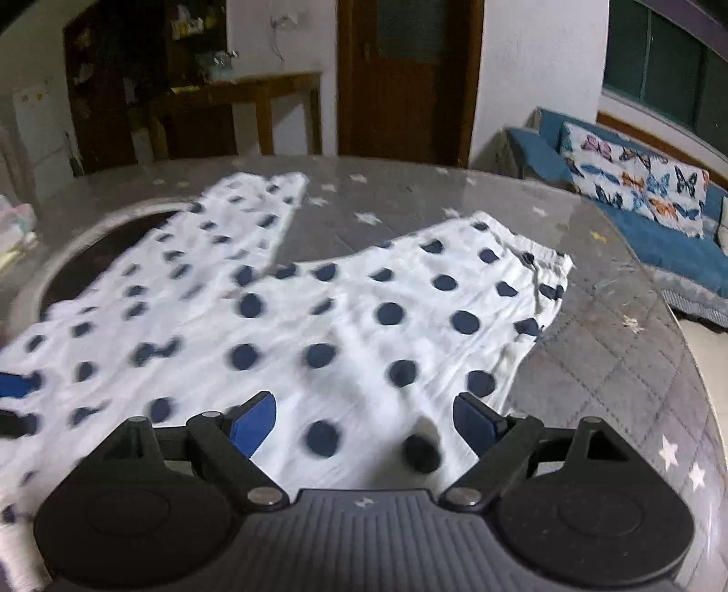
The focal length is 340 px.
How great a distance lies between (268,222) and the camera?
0.330 meters

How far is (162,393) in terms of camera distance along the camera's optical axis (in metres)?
0.174

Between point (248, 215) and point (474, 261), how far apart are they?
0.241 metres

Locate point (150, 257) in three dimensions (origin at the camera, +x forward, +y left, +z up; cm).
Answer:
(29.5, 22.0, 6.1)

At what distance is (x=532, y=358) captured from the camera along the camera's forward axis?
210 millimetres

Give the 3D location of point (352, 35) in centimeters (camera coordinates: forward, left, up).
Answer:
(156.3, 6.8, 175.1)

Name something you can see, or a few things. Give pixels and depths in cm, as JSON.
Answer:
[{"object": "blue sofa", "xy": [643, 222], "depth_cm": 124.4}]

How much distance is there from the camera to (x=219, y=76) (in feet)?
5.034

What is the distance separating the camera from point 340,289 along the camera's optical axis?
0.815 feet

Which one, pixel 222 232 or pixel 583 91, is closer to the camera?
pixel 222 232

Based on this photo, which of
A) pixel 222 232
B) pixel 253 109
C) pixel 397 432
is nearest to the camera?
pixel 397 432

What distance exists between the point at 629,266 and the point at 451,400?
0.315 metres

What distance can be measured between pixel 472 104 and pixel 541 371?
2.028 metres

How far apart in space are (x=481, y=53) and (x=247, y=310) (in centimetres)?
208.6

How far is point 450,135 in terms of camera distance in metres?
2.023

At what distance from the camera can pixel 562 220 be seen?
37.9 cm

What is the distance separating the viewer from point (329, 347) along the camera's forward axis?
20.5cm

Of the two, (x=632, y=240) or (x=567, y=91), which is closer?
(x=632, y=240)
